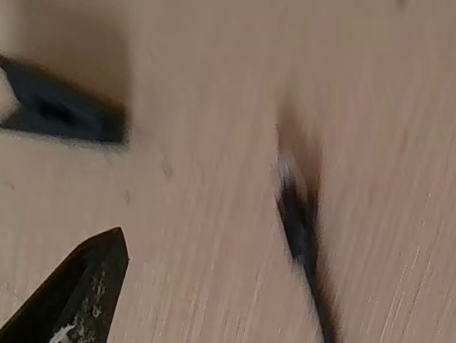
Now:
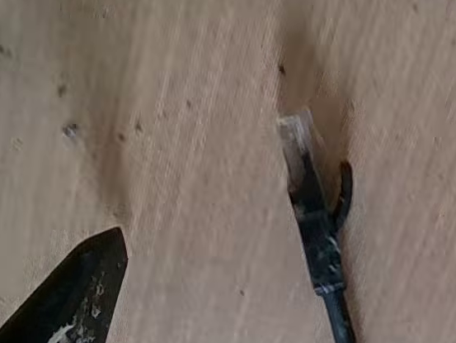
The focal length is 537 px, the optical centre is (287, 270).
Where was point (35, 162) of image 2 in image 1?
[144, 187]
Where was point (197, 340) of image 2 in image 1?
[231, 302]
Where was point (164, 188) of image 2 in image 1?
[213, 203]
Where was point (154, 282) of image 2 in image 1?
[206, 262]
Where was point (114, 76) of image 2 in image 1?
[188, 138]
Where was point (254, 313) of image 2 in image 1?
[266, 286]
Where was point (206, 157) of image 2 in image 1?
[237, 184]
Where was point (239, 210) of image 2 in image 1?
[257, 217]
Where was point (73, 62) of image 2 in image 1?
[168, 131]
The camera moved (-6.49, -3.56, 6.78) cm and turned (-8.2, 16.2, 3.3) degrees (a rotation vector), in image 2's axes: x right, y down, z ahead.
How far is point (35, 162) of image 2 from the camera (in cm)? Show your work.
In image 1: (144, 187)
Lens distortion: small
Corrected for the turn = (144, 187) rotated by (8.2, -16.2, -3.3) degrees = (-54, 103)
Parallax in x = -54 - 35 = -89 px
Pixels from centre = -54 - 287 = -341 px
Depth = (focal length * move right - pixels from centre * move ahead) / parallax = (537 * (-6.49) - (-341) * 6.78) / (-89) = (-3485.13 - (-2311.98)) / (-89) = -1173.15 / (-89) = 13.2 cm
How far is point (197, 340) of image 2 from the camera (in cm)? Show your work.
In image 1: (231, 302)
Lens distortion: small
Corrected for the turn = (231, 302) rotated by (8.2, -16.2, -3.3) degrees = (68, 232)
Parallax in x = 68 - 197 = -129 px
Pixels from centre = 68 - 287 = -219 px
Depth = (focal length * move right - pixels from centre * move ahead) / parallax = (537 * (-6.49) - (-219) * 6.78) / (-129) = (-3485.13 - (-1484.82)) / (-129) = -2000.31 / (-129) = 15.5 cm
